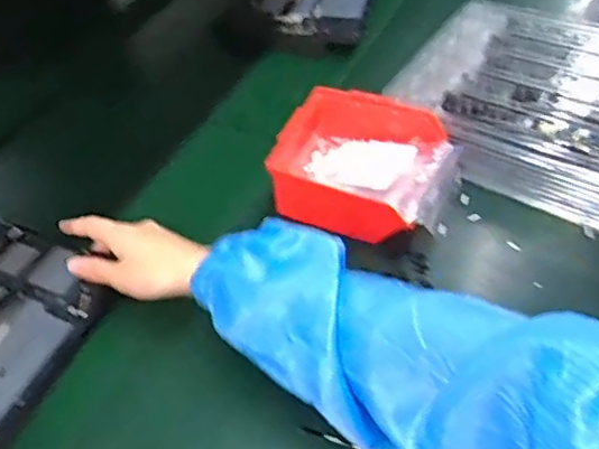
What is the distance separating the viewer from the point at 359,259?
56.9cm

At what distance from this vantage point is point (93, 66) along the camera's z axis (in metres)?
0.86

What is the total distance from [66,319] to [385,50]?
1.558 feet

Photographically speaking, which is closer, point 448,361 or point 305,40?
point 448,361

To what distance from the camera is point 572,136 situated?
56.1 centimetres

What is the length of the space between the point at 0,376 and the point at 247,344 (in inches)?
7.86

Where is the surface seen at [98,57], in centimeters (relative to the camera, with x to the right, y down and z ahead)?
(-27.6, -22.9, 87.0)

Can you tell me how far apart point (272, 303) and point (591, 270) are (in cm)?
30.8

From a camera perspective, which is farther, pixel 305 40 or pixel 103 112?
pixel 103 112

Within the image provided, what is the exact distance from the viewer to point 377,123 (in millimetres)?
614

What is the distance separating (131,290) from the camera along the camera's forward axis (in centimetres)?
48.6

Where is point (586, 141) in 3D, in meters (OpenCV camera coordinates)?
(0.245, -0.071, 0.558)

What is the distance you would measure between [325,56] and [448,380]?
46.7 centimetres

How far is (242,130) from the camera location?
660 mm

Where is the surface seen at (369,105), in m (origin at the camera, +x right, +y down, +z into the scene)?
(0.065, -0.112, 0.604)

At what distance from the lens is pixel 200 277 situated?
454 millimetres

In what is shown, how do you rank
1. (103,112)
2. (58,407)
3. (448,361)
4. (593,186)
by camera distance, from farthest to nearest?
(103,112), (593,186), (58,407), (448,361)

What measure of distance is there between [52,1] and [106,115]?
159mm

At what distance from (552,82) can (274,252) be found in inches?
13.42

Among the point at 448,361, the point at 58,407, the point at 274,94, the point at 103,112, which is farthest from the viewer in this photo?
the point at 103,112

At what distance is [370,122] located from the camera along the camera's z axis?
0.62 metres

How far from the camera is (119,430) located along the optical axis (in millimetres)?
476

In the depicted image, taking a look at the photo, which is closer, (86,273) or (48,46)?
(86,273)
